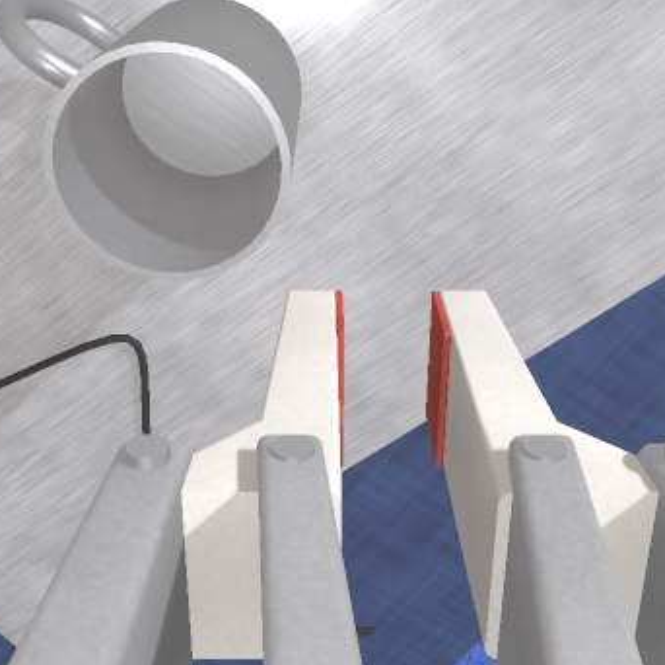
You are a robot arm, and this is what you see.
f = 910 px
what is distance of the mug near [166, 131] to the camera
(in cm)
About 38.0cm.
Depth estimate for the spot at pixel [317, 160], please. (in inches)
About 15.4in.
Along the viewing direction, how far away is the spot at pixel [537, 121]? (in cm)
About 38.2cm.
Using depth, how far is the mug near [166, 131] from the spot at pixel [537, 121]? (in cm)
About 15.8cm.
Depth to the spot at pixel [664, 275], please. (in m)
About 0.415m.
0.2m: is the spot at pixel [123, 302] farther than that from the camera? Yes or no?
Yes.
